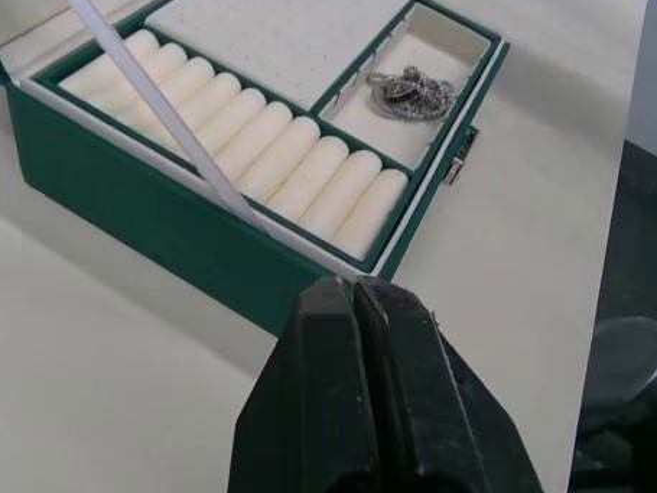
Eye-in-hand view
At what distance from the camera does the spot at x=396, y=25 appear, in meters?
0.322 m from the camera.
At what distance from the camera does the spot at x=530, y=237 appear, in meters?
0.331 m from the camera.
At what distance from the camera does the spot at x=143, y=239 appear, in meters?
0.240 m from the camera.
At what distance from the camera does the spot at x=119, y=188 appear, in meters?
0.224 m from the camera.
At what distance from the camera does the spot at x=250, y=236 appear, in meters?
0.208 m from the camera.
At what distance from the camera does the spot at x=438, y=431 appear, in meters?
0.061 m from the camera.
